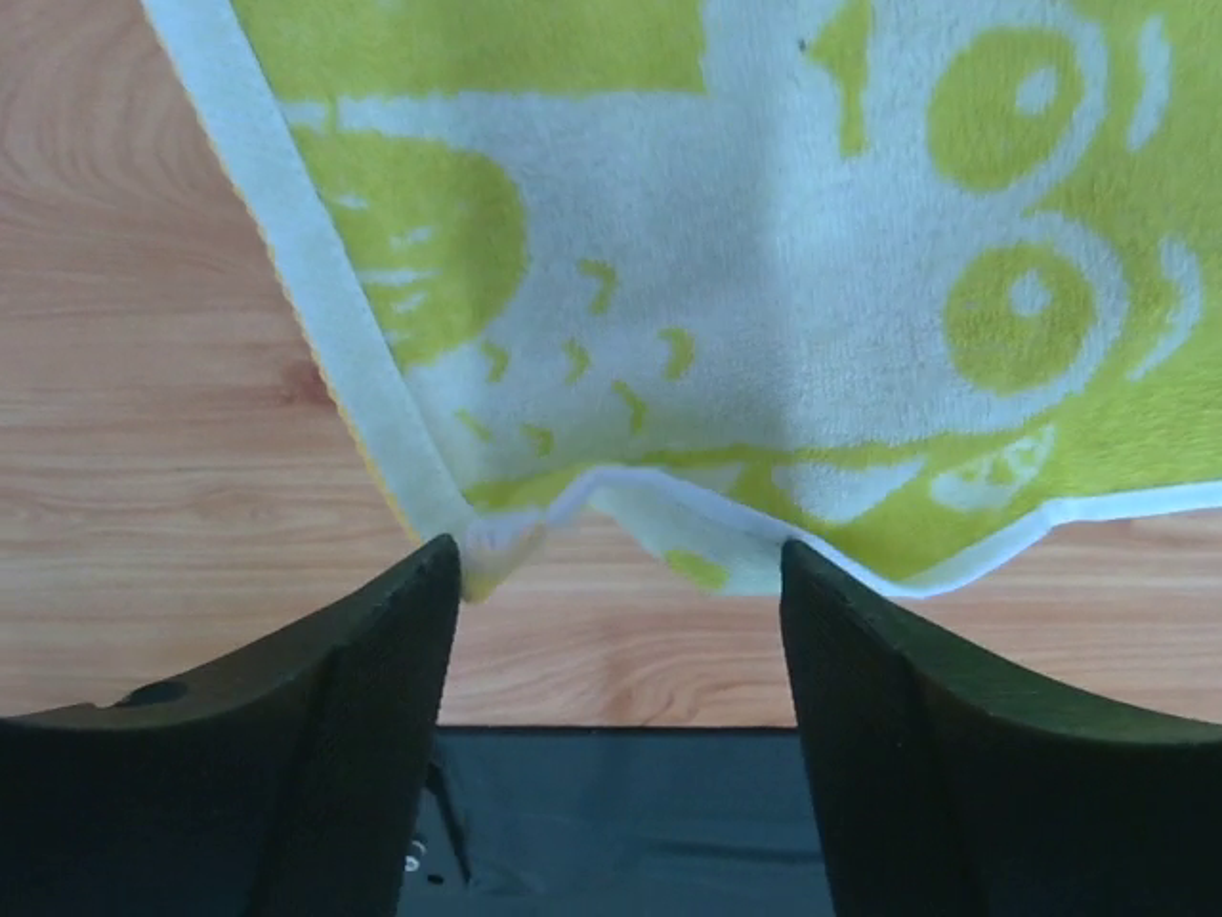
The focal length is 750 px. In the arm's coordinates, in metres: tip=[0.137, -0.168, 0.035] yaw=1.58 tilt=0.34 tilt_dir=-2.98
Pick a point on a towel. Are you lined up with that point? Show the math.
Towel: pixel (850, 277)
Going straight down, the gripper lands at: (624, 503)
Offset right in the image ≈ 0.043 m
Offset up in the image ≈ 0.052 m
Image right, in the arm's axes = (cos(yaw), sin(yaw)) = (cos(1.58), sin(1.58)) = (-0.009, 1.000)
Image up, in the arm's axes = (-sin(yaw), cos(yaw)) = (-1.000, -0.009)
Move = offset right * image right + offset up * image up = 0.043 * (-0.009, 1.000) + 0.052 * (-1.000, -0.009) = (-0.052, 0.043) m
New position = tip + move = (0.137, -0.168) + (-0.052, 0.043) = (0.085, -0.125) m
Distance to move = sqrt((-0.052)^2 + 0.043^2) = 0.067 m
Lined up (within 0.02 m)? 0.067 >= 0.02, so no
